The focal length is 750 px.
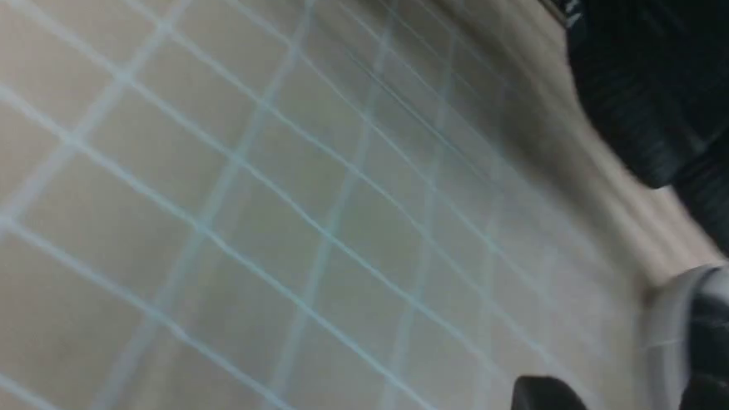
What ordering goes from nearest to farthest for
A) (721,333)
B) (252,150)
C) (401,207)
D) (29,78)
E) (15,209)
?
(15,209)
(29,78)
(252,150)
(401,207)
(721,333)

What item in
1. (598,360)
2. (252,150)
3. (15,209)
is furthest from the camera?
(598,360)

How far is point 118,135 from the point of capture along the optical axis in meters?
0.236

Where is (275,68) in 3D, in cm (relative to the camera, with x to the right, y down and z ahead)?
(-3.7, -5.7, 31.9)

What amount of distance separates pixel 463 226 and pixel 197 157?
0.492ft

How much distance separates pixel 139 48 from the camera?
26.6cm

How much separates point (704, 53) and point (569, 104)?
0.206 meters

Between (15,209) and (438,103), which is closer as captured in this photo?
(15,209)

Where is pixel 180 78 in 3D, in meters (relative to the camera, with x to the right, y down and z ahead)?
(-0.067, -0.046, 0.272)

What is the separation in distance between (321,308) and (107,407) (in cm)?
9.2

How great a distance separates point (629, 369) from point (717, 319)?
0.089 m

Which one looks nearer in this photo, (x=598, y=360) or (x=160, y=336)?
(x=160, y=336)

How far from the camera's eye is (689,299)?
18.51 inches

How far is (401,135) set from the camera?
363 millimetres

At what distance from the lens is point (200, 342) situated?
214mm

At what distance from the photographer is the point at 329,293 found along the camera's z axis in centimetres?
26.6

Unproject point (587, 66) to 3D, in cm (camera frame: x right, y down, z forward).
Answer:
(10.6, -6.6, 37.0)

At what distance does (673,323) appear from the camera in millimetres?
459

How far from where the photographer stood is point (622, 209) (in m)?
0.530

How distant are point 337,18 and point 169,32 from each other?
4.68 inches

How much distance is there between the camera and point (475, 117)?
0.433 meters

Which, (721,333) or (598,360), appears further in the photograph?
(721,333)

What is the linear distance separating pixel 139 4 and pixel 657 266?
391 millimetres
